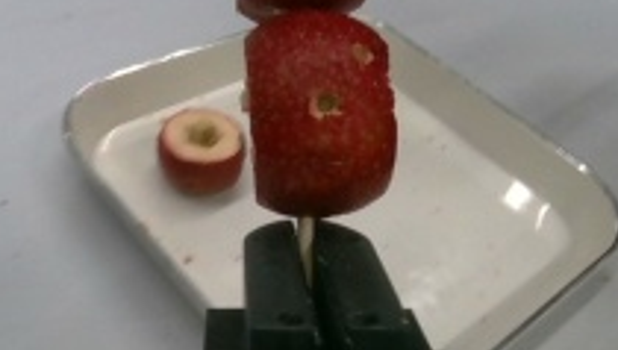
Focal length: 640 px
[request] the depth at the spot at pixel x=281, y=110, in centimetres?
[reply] It's roughly 8.1 cm from the lens.
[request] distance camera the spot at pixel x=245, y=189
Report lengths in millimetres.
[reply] Around 218 mm.
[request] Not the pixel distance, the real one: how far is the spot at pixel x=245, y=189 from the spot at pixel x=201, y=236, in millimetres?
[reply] I get 27 mm.
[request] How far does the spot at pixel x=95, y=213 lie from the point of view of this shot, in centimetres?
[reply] 19.9 cm.
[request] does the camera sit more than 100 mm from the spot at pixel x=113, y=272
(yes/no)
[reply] yes
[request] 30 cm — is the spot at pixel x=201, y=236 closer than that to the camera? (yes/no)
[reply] yes
